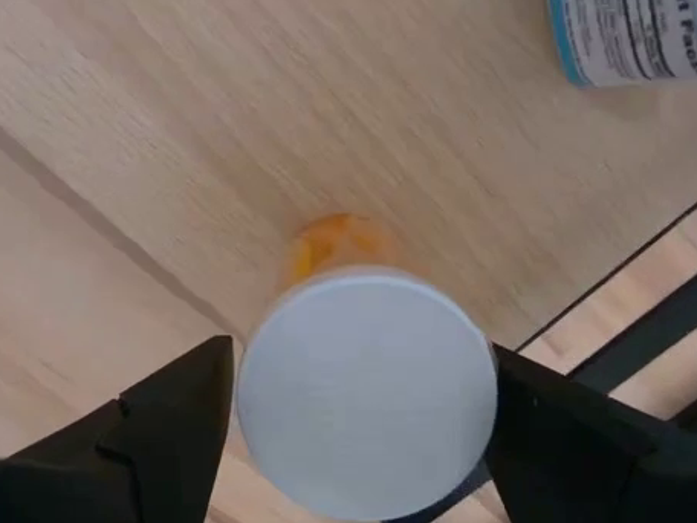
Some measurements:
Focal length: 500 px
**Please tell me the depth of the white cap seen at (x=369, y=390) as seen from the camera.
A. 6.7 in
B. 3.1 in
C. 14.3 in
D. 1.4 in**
B

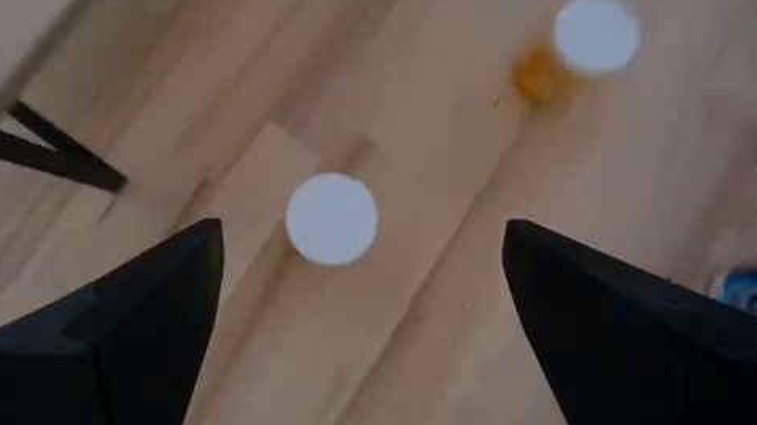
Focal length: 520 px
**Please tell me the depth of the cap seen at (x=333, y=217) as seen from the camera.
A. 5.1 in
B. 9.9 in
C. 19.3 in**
B

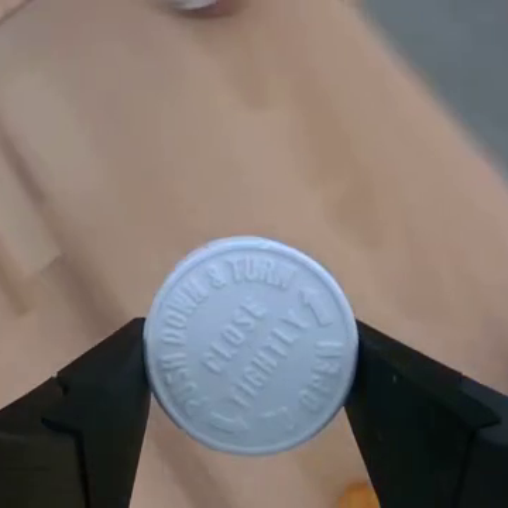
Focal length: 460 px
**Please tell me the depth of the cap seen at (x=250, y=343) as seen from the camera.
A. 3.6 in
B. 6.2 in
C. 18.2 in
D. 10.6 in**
A

